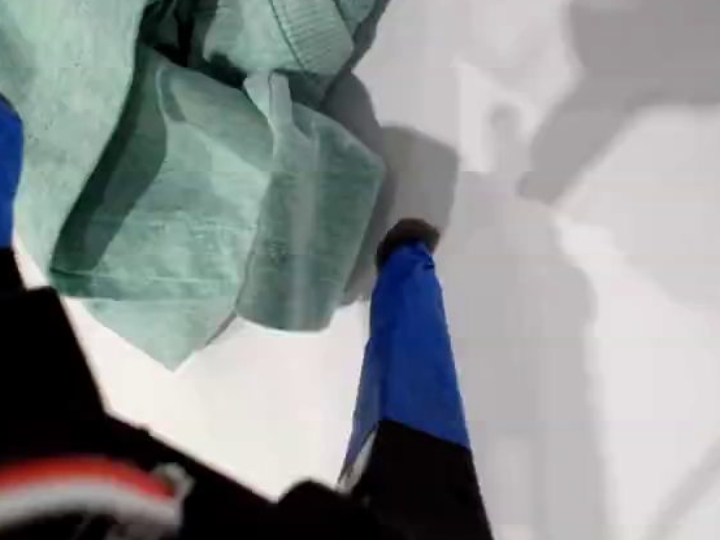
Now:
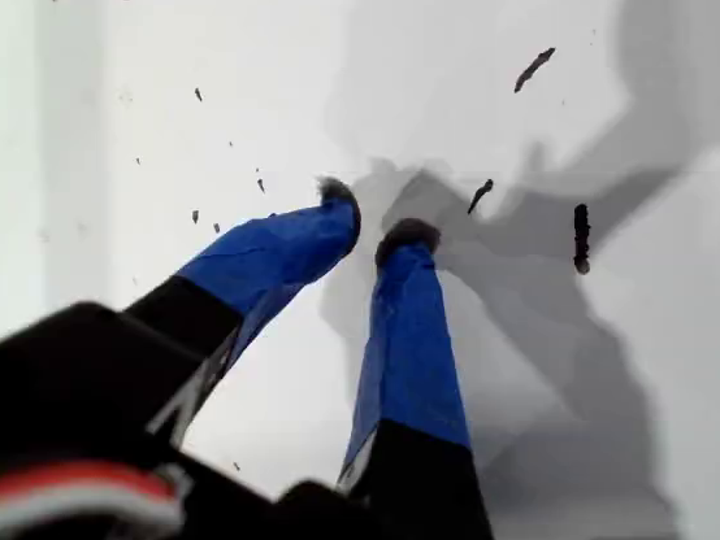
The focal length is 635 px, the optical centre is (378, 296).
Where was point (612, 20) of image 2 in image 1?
out of view
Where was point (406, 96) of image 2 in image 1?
out of view
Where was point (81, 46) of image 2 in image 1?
out of view
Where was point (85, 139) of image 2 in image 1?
out of view
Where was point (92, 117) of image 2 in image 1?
out of view
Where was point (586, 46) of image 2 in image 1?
out of view
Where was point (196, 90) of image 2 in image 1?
out of view
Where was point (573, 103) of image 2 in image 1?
out of view
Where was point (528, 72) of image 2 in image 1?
out of view
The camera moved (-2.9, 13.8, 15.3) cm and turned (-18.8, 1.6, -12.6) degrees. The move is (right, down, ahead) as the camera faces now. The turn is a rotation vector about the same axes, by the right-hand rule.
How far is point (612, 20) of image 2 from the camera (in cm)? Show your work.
In image 1: out of view, so can't triangulate
Depth by eye ~ 15.3 cm
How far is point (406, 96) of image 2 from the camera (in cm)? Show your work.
In image 1: out of view, so can't triangulate
Depth by eye ~ 18.2 cm
